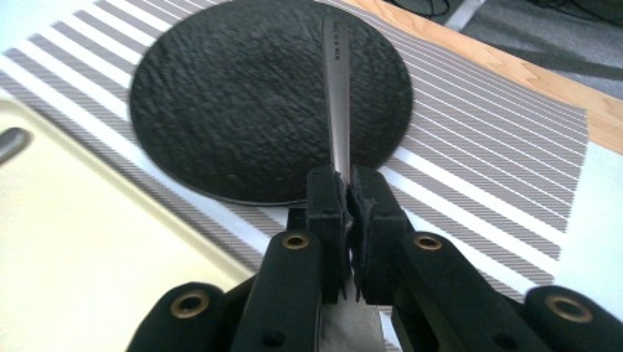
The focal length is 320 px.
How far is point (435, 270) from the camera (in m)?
0.061
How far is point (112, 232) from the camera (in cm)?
19.5
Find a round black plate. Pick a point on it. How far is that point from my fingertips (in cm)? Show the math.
Where the fingertips would meet: at (336, 194), depth ≈ 11.2 cm
Round black plate: at (256, 94), depth ≈ 25.0 cm
Ahead = object depth - fingertip depth = 25.0 - 11.2 = 13.8 cm
Right of the fingertips ≈ -5.1 cm
Down from the fingertips ≈ -7.0 cm
Distance = √(ahead² + right² + down²) = √(13.8² + (-5.1)² + (-7.0)²) = 16.3 cm
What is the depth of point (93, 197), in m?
0.206
